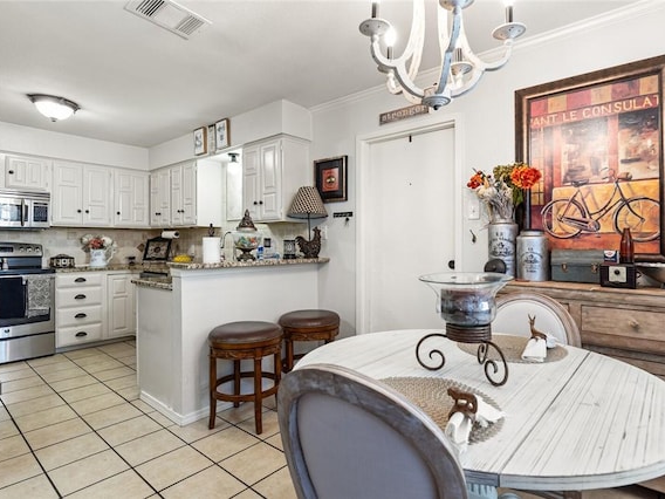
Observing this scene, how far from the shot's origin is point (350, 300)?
3.31 m

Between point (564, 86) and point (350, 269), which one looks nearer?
point (564, 86)

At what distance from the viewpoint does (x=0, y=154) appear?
13.6ft

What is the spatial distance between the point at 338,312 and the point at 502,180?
71.7 inches

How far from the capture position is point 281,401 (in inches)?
26.7

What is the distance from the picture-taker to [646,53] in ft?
6.34

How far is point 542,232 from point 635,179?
532 mm

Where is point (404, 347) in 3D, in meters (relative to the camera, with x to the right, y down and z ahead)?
(0.30, 0.40, 1.48)

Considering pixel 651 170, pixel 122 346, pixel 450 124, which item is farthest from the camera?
pixel 122 346

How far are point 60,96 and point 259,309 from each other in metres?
2.68

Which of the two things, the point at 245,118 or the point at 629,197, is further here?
the point at 245,118

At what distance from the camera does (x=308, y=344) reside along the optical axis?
342 cm

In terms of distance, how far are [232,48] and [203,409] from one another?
8.25ft

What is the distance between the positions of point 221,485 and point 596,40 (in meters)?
3.22

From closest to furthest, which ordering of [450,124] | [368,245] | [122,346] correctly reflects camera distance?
[450,124]
[368,245]
[122,346]

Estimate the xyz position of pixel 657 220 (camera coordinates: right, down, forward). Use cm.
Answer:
(175, -15, 189)

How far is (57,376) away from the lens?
3522mm

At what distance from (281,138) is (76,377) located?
291cm

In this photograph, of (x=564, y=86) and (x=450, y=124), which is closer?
(x=564, y=86)

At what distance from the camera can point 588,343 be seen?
1812mm

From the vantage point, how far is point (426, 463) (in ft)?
1.82

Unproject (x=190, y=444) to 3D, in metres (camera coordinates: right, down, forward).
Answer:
(-0.86, 1.19, 2.27)

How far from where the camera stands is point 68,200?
15.1ft
